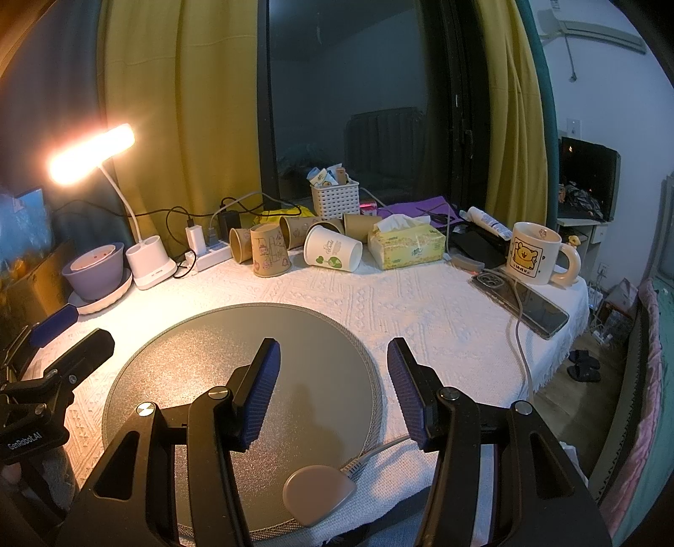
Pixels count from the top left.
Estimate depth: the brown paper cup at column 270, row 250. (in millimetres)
431 millimetres.
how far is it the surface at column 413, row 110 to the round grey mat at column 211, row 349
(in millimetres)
1090 millimetres.
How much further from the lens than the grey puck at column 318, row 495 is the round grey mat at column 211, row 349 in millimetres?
152 millimetres.
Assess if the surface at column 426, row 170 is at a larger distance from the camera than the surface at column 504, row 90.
Yes.
